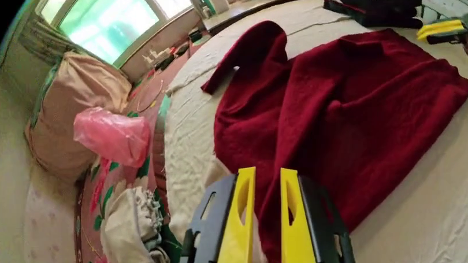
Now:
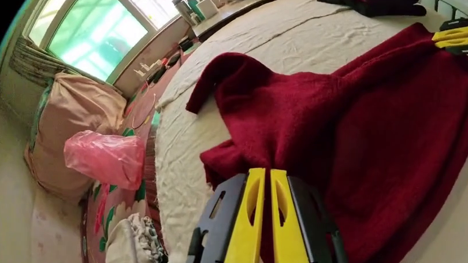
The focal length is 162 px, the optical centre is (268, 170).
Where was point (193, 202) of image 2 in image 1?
[199, 169]
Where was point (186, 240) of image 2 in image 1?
[189, 203]
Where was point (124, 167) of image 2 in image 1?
[130, 144]
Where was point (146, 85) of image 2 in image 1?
[153, 71]
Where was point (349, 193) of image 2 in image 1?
[327, 161]
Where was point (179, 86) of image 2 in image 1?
[189, 74]
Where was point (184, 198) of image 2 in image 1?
[191, 167]
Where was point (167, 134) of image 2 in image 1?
[177, 115]
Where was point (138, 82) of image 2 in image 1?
[144, 68]
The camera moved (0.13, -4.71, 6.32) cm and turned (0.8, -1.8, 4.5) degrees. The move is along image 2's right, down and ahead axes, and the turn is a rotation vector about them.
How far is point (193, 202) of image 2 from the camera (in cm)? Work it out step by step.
Match in image 1: (199, 169)
Lens distortion: too large to triangulate
Depth ~ 30.1 cm
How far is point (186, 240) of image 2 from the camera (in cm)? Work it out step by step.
Match in image 1: (189, 203)
Lens distortion: too large to triangulate
Depth ~ 27.6 cm
